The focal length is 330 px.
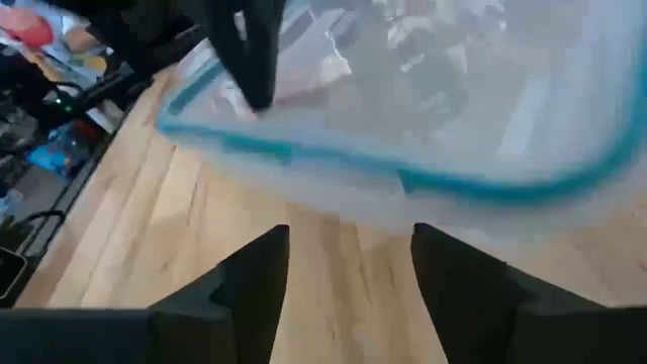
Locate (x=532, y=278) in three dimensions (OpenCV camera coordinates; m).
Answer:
(0.044, 0.020, 0.068)

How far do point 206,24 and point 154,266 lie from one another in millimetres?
185

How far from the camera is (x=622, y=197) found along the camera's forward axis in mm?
140

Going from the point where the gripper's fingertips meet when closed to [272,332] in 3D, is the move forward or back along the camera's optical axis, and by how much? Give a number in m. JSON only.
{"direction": "back", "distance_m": 0.026}

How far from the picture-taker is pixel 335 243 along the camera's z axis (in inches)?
7.59

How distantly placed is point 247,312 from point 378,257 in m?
0.12

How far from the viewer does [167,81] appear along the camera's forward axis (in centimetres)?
55.1

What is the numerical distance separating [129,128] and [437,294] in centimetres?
53.3

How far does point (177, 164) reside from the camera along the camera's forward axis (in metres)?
0.35

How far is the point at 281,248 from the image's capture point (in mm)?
89

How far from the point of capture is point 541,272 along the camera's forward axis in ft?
0.45

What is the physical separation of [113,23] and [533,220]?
64.7 centimetres

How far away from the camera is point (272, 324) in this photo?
8.3 centimetres

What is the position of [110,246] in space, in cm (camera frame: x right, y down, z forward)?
(-19.8, 5.9, 30.2)

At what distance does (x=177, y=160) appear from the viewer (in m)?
0.35

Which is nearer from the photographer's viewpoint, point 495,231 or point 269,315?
point 269,315

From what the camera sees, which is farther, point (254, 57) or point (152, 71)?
point (152, 71)

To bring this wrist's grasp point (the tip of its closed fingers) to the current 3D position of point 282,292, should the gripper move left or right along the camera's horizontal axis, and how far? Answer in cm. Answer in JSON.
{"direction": "left", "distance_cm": 2.2}

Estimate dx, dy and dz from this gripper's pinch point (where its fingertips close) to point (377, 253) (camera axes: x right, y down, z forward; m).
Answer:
(0.019, 0.019, 0.067)

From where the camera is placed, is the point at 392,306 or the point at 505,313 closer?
the point at 505,313

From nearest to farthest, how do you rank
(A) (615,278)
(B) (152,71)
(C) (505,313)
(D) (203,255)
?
(C) (505,313) → (A) (615,278) → (D) (203,255) → (B) (152,71)

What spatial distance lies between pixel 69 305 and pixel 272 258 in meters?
0.29

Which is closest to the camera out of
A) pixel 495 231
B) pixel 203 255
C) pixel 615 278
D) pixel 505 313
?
pixel 505 313

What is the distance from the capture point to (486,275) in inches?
2.69

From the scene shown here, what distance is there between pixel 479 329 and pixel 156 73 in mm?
674

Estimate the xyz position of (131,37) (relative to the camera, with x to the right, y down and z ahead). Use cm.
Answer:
(-32.7, -24.9, 55.2)

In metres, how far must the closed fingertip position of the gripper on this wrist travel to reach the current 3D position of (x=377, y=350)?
0.07
